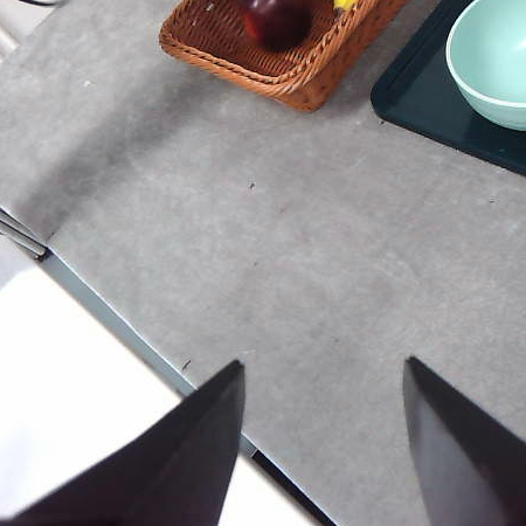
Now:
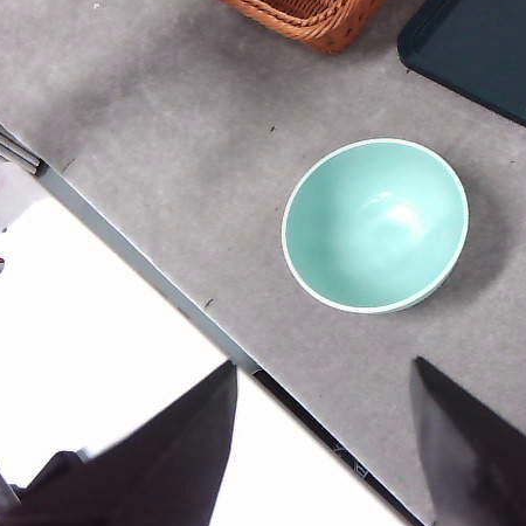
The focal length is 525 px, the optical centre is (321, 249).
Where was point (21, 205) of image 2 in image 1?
[6, 275]
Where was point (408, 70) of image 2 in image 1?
[383, 121]
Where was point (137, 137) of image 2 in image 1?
[121, 202]
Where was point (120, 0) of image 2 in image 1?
[110, 77]
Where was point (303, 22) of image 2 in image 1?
[274, 80]
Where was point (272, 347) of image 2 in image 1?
[252, 409]
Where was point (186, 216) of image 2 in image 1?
[166, 277]
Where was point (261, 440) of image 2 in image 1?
[240, 514]
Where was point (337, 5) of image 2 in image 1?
[306, 62]
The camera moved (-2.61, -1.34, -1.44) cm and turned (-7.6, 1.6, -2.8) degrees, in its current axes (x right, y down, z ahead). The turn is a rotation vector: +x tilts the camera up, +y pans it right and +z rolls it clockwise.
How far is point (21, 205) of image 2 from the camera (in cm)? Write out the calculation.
In image 1: (6, 275)
Lens distortion: small
Corrected for the turn = (6, 275) rotated by (7.6, -1.6, 2.8) degrees = (-15, 189)
Shift in x = -15 - 21 = -36 px
Pixels from centre = -15 - 321 = -336 px
Depth = (focal length × move right - pixels from centre × move ahead) / shift = (525 × (-2.61) - (-336) × (-1.44)) / (-36) = (-1370.25 - 483.84) / (-36) = -1854.09 / (-36) = 51.5 cm
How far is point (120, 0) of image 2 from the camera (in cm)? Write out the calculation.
In image 1: (110, 77)
Lens distortion: small
Corrected for the turn = (110, 77) rotated by (7.6, -1.6, 2.8) degrees = (91, -18)
Shift in x = 91 - 120 = -29 px
Pixels from centre = 91 - 321 = -230 px
Depth = (focal length × move right - pixels from centre × move ahead) / shift = (525 × (-2.61) - (-230) × (-1.44)) / (-29) = (-1370.25 - 331.2) / (-29) = -1701.45 / (-29) = 58.7 cm
